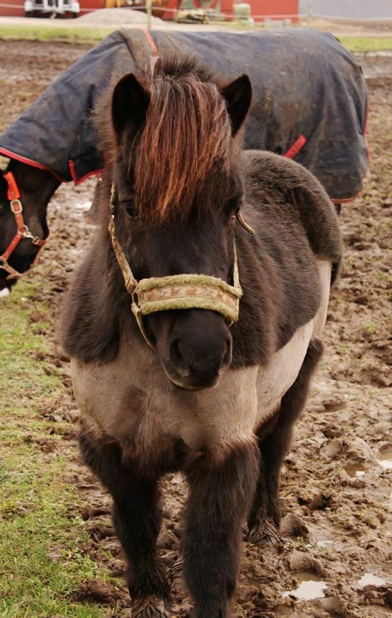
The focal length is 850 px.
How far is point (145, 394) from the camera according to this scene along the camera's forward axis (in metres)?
2.77

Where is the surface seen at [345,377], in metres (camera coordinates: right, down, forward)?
(0.99, 0.45, 5.57)

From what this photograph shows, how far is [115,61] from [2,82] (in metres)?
9.80

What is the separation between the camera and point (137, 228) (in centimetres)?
252

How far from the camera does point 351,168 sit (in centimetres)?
689

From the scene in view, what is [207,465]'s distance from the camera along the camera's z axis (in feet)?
9.12

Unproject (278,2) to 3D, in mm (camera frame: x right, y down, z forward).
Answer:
(2967, -11021, 30516)

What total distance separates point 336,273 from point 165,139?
213cm

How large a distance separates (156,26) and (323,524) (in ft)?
74.6

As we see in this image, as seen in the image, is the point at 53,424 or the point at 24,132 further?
the point at 24,132

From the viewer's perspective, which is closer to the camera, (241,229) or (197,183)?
(197,183)

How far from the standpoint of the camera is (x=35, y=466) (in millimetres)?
4188

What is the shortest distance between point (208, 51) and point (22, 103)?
7523 mm

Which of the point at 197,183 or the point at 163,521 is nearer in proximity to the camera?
the point at 197,183

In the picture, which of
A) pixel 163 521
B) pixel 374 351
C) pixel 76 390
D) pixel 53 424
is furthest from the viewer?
pixel 374 351

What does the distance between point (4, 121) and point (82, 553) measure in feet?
30.5

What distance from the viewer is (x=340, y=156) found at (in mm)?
6867

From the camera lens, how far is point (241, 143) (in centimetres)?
288

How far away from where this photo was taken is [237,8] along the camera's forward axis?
1156 inches

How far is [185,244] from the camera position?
2.43m

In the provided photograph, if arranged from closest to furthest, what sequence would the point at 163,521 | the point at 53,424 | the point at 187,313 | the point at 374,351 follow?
the point at 187,313 → the point at 163,521 → the point at 53,424 → the point at 374,351

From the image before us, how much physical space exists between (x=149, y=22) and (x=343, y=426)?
57.7ft

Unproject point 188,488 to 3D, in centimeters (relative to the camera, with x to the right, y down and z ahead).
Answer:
(-2, 61, 287)
